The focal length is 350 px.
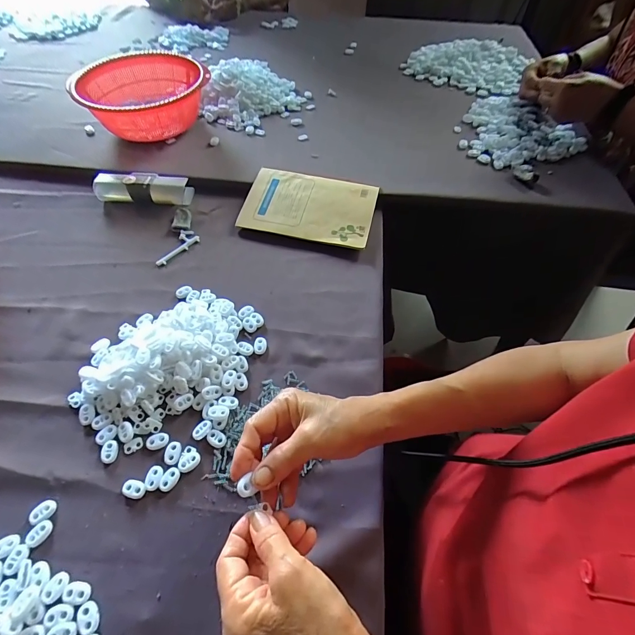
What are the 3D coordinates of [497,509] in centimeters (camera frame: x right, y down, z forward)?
(15.4, 16.4, 30.7)

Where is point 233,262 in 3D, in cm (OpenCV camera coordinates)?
(-13.1, -8.5, 53.5)

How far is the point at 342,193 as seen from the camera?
58.5 cm

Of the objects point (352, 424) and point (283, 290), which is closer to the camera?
point (352, 424)

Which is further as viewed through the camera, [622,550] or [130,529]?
[130,529]

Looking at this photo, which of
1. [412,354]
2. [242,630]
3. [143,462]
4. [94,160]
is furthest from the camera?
[412,354]

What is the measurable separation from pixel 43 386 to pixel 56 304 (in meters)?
0.125

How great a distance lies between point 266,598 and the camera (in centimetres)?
21.7

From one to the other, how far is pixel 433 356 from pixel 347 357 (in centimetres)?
66.1

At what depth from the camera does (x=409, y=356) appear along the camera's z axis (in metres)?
1.047

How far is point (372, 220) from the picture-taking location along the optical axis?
21.77 inches

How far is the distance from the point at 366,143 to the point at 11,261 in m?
0.911

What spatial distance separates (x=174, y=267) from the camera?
1.696 ft

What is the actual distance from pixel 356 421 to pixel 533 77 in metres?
0.862

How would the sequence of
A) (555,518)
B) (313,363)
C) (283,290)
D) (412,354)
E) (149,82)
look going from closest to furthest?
(555,518) < (313,363) < (283,290) < (149,82) < (412,354)

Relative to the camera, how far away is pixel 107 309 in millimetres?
470

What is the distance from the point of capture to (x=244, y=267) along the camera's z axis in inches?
20.80

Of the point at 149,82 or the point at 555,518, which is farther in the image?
the point at 149,82

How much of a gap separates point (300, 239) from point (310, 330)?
0.165 meters

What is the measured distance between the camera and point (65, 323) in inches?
18.05

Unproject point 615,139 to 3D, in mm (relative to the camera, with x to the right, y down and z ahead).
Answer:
(576, -345, 677)

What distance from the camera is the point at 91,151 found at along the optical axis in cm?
66.7

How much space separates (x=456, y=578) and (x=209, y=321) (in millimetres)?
358
